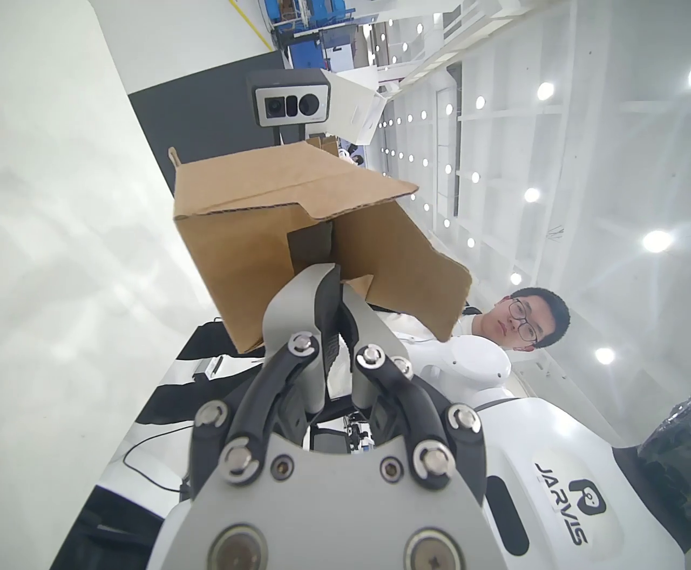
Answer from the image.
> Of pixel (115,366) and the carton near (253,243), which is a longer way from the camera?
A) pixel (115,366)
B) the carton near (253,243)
A)
